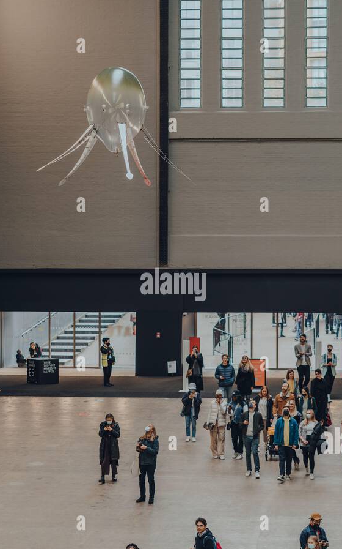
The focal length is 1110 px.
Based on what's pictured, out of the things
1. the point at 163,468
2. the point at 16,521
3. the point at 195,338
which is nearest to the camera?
the point at 16,521

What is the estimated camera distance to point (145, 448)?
20340 mm

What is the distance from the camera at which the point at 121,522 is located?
1961 cm

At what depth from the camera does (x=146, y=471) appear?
20.8 metres

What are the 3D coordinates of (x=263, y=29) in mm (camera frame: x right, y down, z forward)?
(2945, -7769, 35723)

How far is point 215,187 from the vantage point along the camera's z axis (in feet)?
118

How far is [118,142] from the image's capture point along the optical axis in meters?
23.9

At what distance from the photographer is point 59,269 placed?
1414 inches

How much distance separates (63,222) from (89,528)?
18116mm

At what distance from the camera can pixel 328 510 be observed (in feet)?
66.6

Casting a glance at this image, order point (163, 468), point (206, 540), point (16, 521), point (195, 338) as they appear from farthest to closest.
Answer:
point (195, 338)
point (163, 468)
point (16, 521)
point (206, 540)

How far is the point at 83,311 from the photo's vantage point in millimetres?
36424

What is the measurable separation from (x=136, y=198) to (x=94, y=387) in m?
6.27

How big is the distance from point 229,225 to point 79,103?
6.18 meters

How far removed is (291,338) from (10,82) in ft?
41.2

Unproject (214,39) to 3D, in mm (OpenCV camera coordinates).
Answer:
(1373, -7471, 35779)

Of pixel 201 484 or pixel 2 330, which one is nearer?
pixel 201 484

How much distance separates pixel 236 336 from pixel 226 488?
603 inches

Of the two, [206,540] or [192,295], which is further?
[192,295]

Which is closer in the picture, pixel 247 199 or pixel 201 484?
pixel 201 484

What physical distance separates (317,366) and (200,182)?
22.8ft

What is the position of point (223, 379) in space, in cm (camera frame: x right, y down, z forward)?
(135, 271, 2867)

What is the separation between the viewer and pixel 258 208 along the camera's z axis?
117ft
